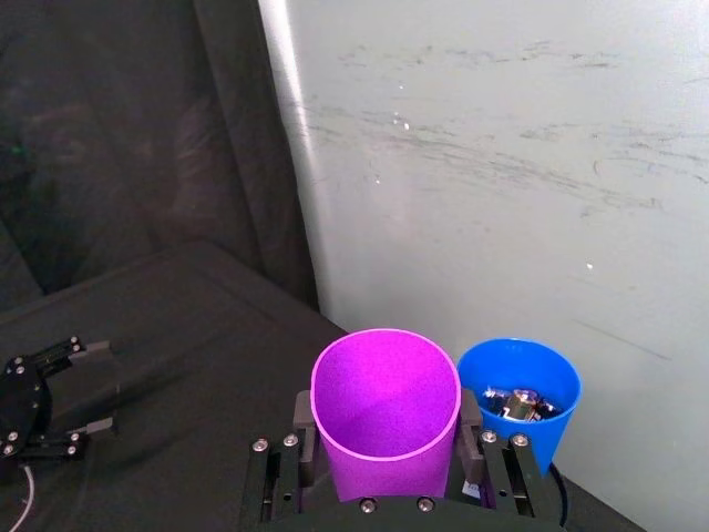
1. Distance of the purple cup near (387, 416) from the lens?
7.0 in.
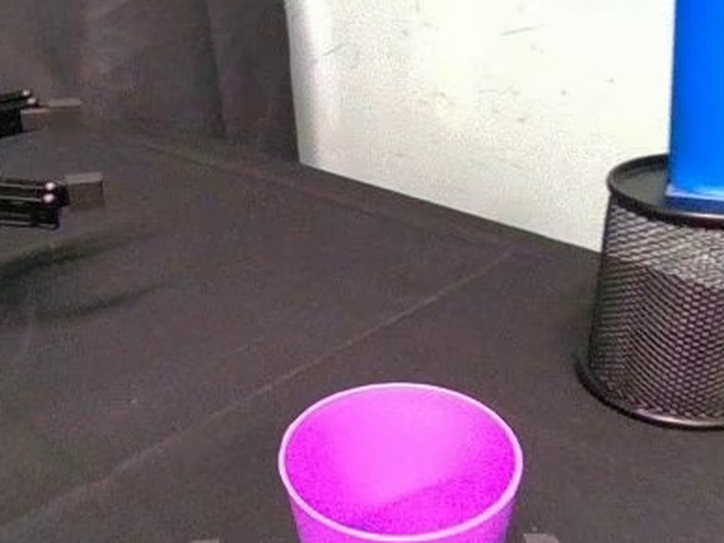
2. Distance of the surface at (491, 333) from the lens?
16.0 in.
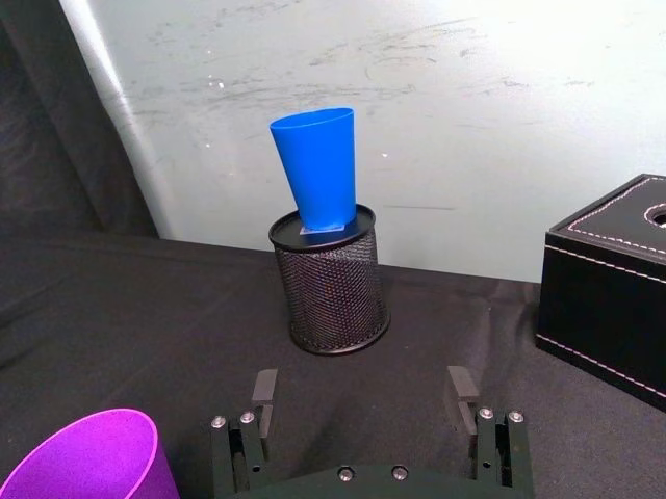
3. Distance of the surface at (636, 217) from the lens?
10.0 in.
